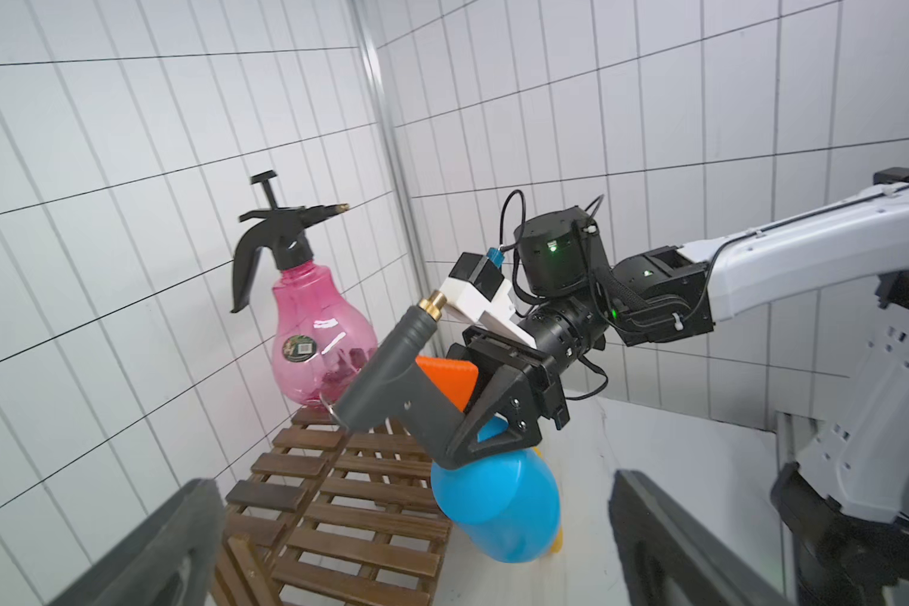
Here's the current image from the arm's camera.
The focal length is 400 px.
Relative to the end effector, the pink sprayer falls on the left.
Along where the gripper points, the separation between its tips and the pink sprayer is 34.8cm.
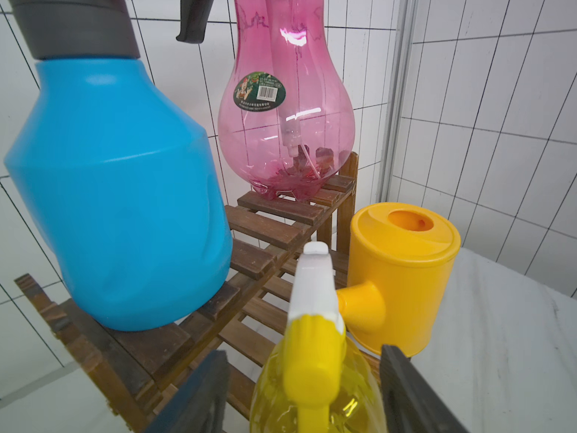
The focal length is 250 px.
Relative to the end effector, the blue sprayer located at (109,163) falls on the left.
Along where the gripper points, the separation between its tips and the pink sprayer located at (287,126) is 15.3cm.
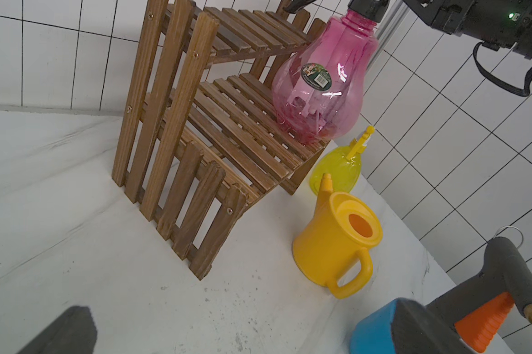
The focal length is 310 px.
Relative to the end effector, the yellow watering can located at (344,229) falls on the right.
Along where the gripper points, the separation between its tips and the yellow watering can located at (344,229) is 27.1cm.
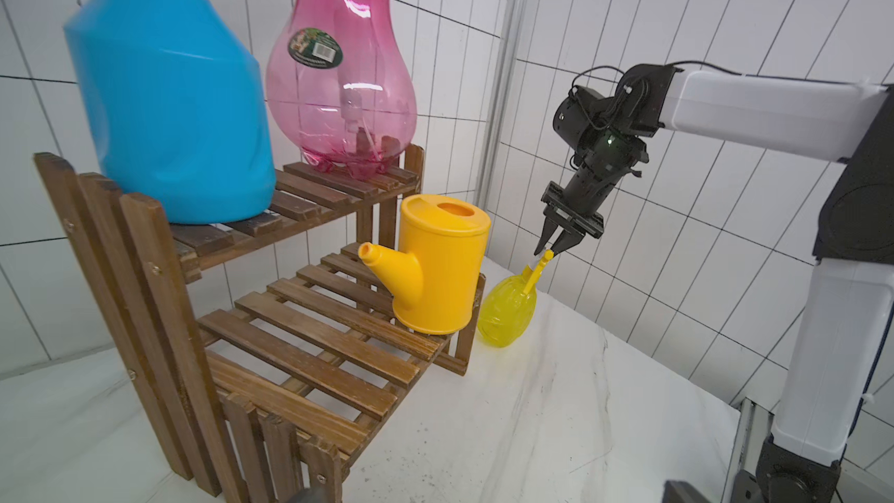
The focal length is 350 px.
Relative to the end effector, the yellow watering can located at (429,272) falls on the left.
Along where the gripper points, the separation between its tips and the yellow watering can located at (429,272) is 26.3cm.
